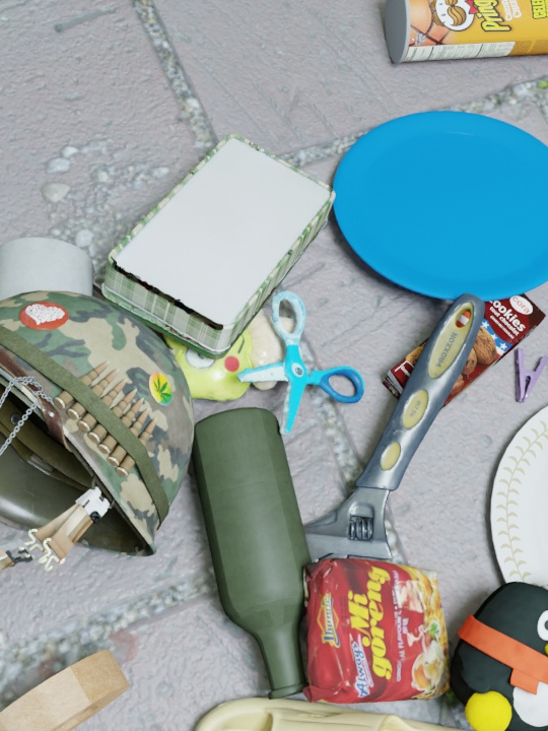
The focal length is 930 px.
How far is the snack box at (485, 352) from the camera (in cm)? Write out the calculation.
Endpoints: (397, 396), (518, 295)
Real size ≈ 13.4 cm
Apparent size = √((518 - 397)² + (396 - 295)²) = 158 px
Depth = focal length × real size / apparent size = 930 × 13.4 / 158 = 78.9 cm
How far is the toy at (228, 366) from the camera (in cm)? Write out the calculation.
Endpoints: (173, 354), (295, 321)
Real size ≈ 10.3 cm
Apparent size = √((295 - 173)² + (354 - 321)²) = 126 px
Depth = focal length × real size / apparent size = 930 × 10.3 / 126 = 76.0 cm
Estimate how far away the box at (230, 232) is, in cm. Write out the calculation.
Endpoints: (278, 158), (151, 326)
Real size ≈ 17.3 cm
Apparent size = √((278 - 151)² + (326 - 158)²) = 211 px
Depth = focal length × real size / apparent size = 930 × 17.3 / 211 = 76.3 cm
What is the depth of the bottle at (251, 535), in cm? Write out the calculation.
Endpoints: (229, 409), (290, 695)
Real size ≈ 21.6 cm
Apparent size = √((290 - 229)² + (695 - 409)²) = 292 px
Depth = focal length × real size / apparent size = 930 × 21.6 / 292 = 68.8 cm
